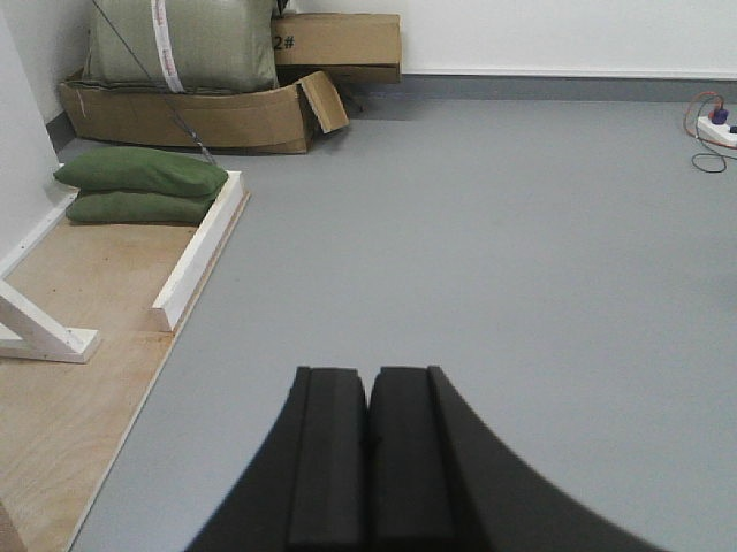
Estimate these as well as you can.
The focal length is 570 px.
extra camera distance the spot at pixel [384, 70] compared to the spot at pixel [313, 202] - 0.32m
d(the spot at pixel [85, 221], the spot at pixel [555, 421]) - 1.46m
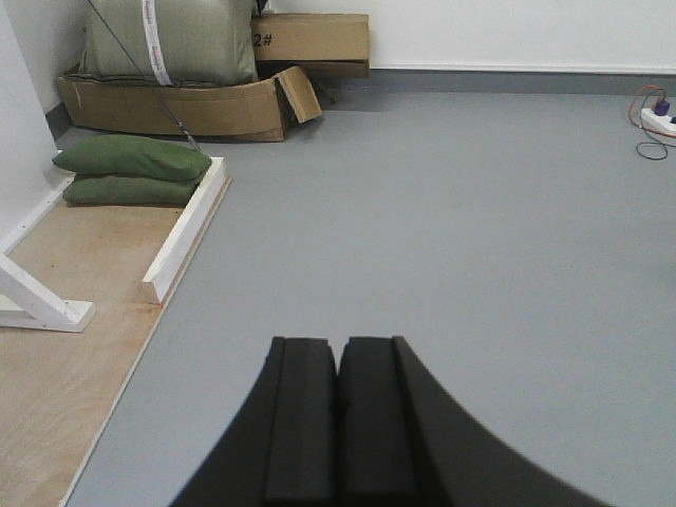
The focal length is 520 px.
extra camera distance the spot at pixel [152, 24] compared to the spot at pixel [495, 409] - 0.76m
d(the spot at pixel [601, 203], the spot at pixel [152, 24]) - 1.69m
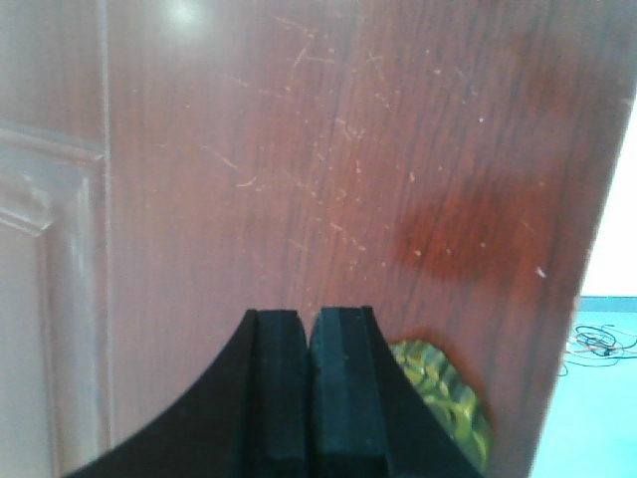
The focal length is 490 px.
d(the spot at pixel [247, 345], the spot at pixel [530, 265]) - 0.09m
